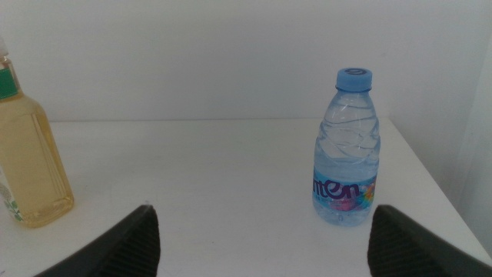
Operator: Is the tea bottle at x=27, y=161 at a distance of less than 460 mm from the tips of the gripper fingers? Write 1 for yes and 0 for no.
Robot: 1
